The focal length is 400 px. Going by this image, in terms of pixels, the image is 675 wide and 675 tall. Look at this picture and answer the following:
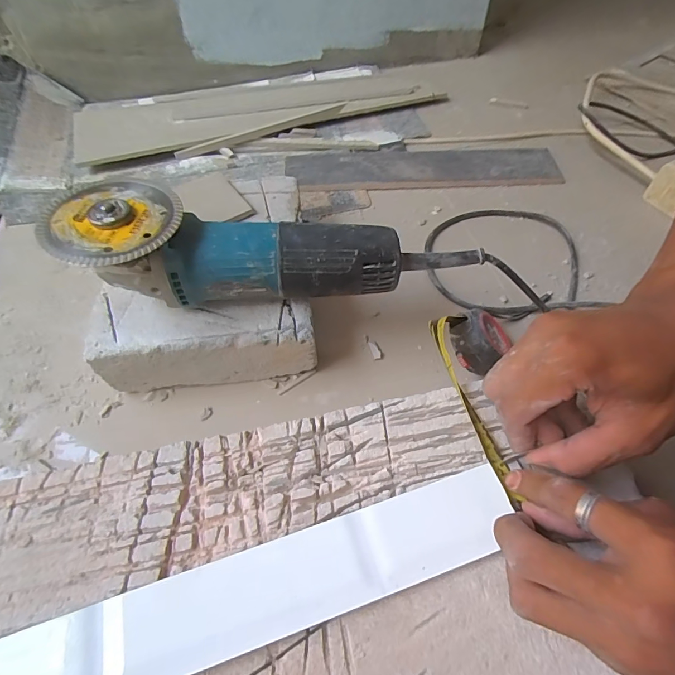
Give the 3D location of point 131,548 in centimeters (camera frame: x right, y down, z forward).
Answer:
(-12.9, 13.2, 25.4)

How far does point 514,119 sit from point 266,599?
75.0 cm

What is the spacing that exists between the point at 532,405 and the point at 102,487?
280mm

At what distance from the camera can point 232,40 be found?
0.654m

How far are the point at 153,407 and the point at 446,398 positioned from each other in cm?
27.0

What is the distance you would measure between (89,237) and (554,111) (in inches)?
29.29

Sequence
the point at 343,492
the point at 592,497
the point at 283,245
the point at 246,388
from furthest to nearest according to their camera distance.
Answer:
the point at 246,388 > the point at 283,245 > the point at 343,492 > the point at 592,497

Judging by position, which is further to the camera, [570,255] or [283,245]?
[570,255]

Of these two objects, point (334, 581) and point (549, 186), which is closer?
point (334, 581)

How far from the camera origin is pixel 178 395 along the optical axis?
391 millimetres

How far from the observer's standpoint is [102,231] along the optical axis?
28.8 centimetres

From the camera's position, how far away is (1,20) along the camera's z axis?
0.556 m

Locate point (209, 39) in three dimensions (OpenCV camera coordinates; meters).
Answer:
(-0.203, -0.473, 0.642)

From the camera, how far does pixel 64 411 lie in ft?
1.256

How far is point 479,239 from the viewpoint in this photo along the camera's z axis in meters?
0.519

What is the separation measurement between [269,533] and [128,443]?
18.3 cm

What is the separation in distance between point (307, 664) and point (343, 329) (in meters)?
0.286

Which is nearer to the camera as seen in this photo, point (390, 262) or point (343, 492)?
point (343, 492)

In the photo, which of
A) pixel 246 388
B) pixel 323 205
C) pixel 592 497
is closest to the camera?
pixel 592 497

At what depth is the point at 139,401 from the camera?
0.387 metres

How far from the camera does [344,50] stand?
72.5 centimetres

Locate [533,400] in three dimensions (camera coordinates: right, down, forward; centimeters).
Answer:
(10.9, 3.5, 22.4)

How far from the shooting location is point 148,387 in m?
0.388
